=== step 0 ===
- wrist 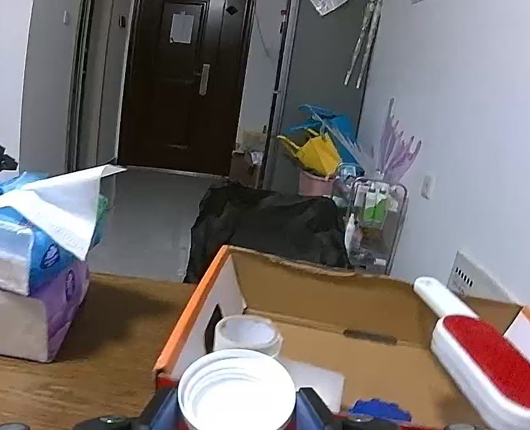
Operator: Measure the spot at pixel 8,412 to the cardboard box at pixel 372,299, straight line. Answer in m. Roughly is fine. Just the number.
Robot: 0.3
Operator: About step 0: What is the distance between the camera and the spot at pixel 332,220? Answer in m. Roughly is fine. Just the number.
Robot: 1.5
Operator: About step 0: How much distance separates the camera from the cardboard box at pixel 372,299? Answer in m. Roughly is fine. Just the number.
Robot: 0.5
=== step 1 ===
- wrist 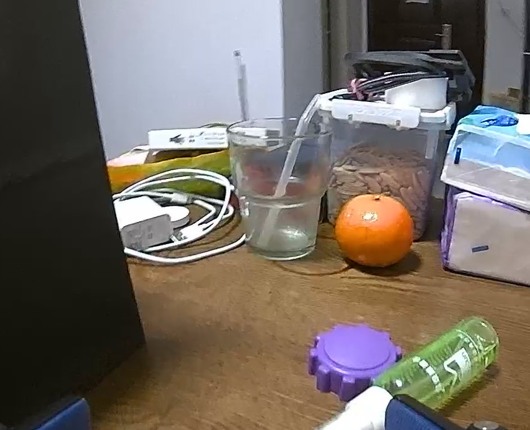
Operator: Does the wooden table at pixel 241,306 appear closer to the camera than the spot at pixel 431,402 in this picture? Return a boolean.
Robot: false
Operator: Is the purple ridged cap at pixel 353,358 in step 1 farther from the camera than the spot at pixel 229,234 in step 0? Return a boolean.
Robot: false
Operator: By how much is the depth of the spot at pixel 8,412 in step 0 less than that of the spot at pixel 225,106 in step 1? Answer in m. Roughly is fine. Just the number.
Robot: 2.5
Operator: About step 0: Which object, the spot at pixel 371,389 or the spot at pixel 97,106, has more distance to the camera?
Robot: spot at pixel 97,106
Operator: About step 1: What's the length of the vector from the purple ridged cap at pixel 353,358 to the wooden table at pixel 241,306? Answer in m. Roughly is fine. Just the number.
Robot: 0.1
